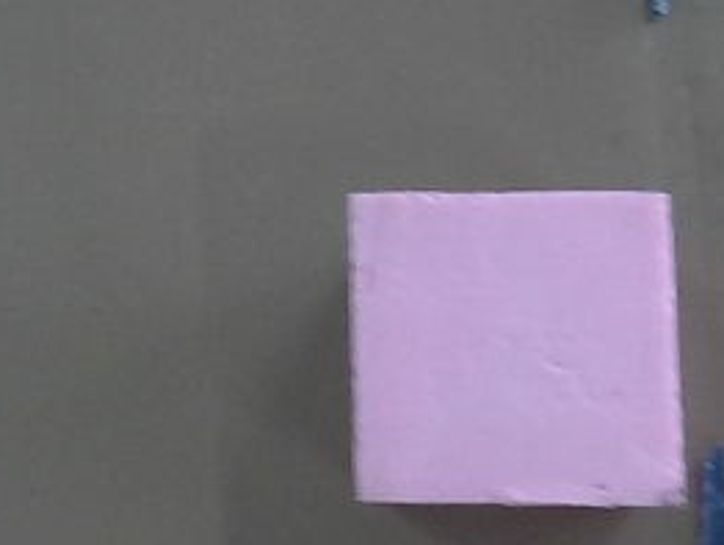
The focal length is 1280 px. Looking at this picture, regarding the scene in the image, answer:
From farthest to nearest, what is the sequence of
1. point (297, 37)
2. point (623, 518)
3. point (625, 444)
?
point (297, 37) > point (623, 518) > point (625, 444)

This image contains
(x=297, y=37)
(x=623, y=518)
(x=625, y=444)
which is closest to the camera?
(x=625, y=444)

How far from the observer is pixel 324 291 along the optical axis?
30.9 centimetres

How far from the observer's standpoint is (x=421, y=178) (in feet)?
1.02

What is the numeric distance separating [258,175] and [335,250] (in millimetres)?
26

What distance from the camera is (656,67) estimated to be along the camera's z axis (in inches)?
12.33

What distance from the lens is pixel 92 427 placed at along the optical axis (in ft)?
1.00

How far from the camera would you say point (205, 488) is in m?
0.30

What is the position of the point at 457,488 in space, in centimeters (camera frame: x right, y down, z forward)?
(1.8, 4.1, 24.2)

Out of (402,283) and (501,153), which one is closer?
(402,283)

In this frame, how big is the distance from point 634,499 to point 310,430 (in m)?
0.09

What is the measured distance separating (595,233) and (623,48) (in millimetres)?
83

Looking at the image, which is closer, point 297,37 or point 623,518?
point 623,518

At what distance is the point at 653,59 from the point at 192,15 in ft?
0.37

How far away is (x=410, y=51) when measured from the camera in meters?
0.32

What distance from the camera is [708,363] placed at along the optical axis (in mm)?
301

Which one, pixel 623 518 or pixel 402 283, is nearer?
pixel 402 283

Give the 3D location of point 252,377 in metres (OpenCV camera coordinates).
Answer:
(-0.026, 0.025, 0.306)

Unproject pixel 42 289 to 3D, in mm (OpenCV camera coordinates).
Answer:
(-77, 4, 312)

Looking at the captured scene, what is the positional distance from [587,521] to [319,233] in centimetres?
9.3

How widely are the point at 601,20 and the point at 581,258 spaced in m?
0.09

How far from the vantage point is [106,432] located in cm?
30.6

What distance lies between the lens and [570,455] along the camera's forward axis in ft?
0.79
